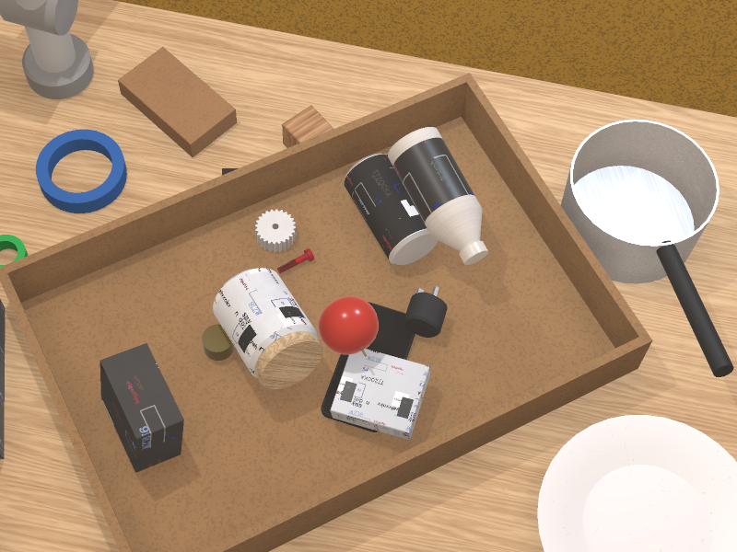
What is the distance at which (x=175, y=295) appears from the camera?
1.50 metres

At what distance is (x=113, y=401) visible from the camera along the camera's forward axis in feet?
4.46

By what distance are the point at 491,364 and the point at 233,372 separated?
11.42 inches

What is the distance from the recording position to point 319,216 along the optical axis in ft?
5.08

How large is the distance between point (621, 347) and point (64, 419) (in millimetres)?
595

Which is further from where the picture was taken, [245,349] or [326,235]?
[326,235]

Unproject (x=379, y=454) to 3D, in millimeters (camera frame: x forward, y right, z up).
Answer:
(1412, 12, -194)

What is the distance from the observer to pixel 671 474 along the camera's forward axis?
4.626 ft

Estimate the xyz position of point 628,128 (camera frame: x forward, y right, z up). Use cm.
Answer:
(152.7, 30.6, 17.4)

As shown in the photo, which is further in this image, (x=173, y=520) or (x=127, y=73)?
(x=127, y=73)

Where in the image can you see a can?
(388, 210)

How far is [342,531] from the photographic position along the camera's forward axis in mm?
1373

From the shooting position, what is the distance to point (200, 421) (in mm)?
1423

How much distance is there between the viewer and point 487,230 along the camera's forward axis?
1.55 metres

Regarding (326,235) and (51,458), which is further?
(326,235)

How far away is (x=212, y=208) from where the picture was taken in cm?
151.7

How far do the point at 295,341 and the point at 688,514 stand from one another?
460 mm

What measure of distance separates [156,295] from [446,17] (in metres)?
0.54

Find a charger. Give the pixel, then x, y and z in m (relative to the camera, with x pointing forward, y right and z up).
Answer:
(426, 314), at (1.443, 0.064, -0.042)
